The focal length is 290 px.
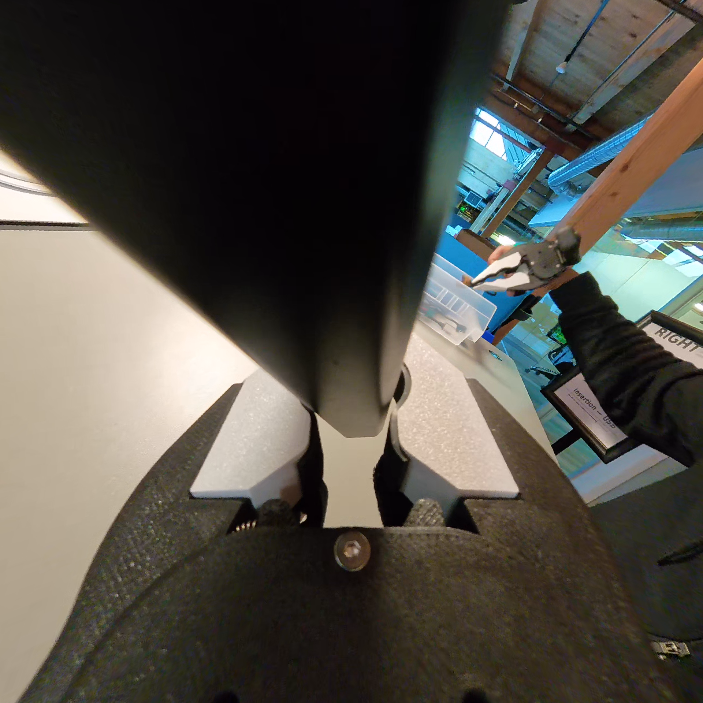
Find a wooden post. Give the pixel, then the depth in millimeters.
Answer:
(627, 171), 1374 millimeters

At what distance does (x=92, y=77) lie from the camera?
0.082ft

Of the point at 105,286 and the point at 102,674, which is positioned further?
the point at 105,286

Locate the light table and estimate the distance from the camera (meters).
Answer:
(95, 342), 0.184 meters

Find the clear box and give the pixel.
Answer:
(456, 312)

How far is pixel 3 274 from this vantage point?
0.613ft

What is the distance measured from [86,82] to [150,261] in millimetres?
17

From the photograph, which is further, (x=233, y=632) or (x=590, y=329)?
(x=590, y=329)

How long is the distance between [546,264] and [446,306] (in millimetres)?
204

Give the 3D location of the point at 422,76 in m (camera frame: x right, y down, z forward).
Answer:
(0.007, -0.025, 0.027)

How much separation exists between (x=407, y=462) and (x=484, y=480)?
0.017m

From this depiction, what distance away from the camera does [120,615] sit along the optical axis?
0.046 metres

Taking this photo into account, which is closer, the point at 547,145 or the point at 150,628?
the point at 150,628

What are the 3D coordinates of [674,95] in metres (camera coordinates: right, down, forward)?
(1.436, -1.138, 1.312)

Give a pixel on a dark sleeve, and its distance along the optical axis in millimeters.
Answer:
(608, 350), 555 millimeters

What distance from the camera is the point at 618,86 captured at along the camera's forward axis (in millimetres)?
3372

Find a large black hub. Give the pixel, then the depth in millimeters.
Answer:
(266, 190), 32 millimeters

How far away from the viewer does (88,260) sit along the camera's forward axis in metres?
0.236

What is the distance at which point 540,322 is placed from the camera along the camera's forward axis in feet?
16.012

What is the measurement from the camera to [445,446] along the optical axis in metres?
0.073

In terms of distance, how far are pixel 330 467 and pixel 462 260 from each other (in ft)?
2.969

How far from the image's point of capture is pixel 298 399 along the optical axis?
88mm
